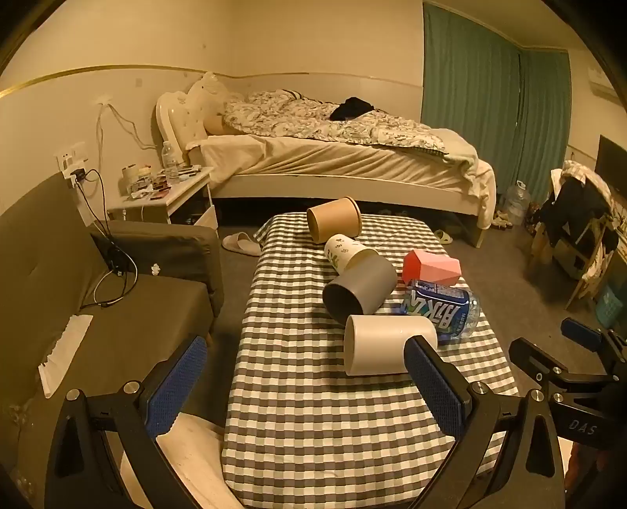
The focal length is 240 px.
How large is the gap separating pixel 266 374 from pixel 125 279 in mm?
711

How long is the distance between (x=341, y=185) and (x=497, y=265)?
4.000 ft

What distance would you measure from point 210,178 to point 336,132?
77.0cm

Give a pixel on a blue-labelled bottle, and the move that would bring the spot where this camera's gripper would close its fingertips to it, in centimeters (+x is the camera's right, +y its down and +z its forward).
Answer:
[443, 309], offset (18.3, 2.0, 14.6)

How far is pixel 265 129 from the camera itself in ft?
4.25

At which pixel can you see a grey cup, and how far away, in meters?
(361, 290), 0.296 meters

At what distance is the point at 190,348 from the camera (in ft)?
0.31

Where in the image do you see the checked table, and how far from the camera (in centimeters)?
(314, 411), 23.3 centimeters

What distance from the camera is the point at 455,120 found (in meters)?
2.10

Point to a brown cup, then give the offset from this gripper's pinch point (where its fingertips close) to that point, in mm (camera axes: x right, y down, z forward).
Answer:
[333,221], offset (55, -122, 315)

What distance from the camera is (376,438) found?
0.20 meters

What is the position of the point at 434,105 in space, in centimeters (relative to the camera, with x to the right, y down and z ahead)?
(152.5, -191.9, 205.0)

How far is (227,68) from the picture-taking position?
177.9 cm

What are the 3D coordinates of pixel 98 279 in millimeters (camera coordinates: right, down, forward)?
(-774, 42, 665)

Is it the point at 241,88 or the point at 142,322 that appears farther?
the point at 241,88

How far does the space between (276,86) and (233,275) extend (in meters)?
2.23

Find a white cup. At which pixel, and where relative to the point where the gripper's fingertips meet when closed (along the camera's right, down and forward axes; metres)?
(388, 345), offset (0.089, 0.046, 0.103)

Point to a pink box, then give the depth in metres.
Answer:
(431, 266), 0.348 metres

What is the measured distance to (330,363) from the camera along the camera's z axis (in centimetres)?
28.4

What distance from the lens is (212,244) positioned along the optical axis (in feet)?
2.24

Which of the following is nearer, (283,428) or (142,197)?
(283,428)

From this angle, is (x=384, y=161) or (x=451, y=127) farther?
(x=451, y=127)

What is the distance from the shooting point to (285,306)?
358 millimetres
